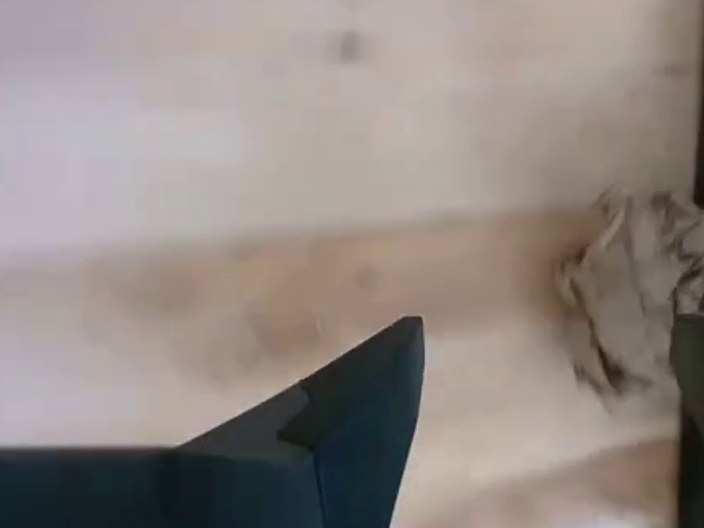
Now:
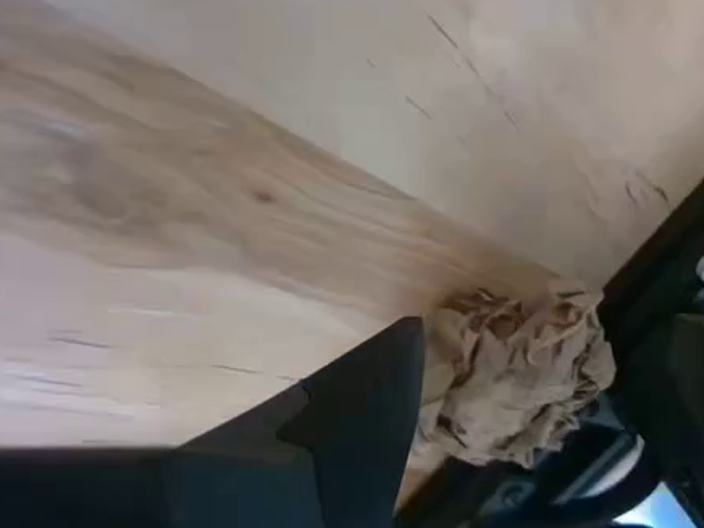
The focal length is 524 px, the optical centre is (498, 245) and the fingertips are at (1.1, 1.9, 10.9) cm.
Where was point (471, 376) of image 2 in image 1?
[588, 312]
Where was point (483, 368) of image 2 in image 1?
[589, 300]
